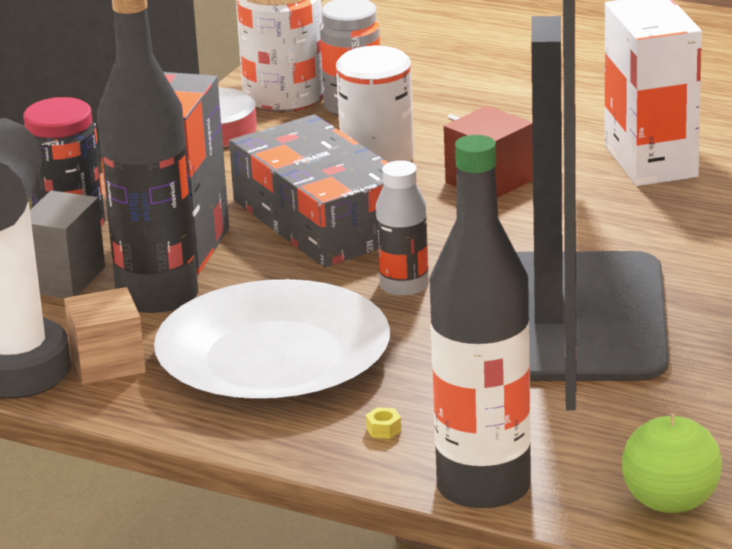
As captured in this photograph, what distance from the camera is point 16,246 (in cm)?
209.6

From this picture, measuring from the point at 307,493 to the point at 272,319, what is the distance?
0.875 ft

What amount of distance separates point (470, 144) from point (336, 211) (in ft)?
1.534

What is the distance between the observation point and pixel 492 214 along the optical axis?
73.66 inches

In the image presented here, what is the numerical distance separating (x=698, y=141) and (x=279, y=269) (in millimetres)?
440

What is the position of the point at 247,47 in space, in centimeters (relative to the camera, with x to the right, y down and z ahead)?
(-12.4, -23.8, 260.9)

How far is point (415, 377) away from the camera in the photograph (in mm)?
2146

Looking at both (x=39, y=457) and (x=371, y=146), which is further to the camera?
(x=39, y=457)

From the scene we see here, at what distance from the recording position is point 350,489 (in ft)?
6.555

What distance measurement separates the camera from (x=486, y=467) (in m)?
1.947

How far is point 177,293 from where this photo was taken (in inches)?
89.13

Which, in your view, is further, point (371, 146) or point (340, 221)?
point (371, 146)

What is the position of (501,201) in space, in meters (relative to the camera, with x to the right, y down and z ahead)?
(0.132, -0.071, 2.431)

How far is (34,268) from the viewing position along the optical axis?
2.125 m

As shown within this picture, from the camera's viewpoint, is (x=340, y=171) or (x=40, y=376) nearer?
(x=40, y=376)

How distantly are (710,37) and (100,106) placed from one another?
839 mm

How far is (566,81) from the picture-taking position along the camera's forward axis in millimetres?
1808
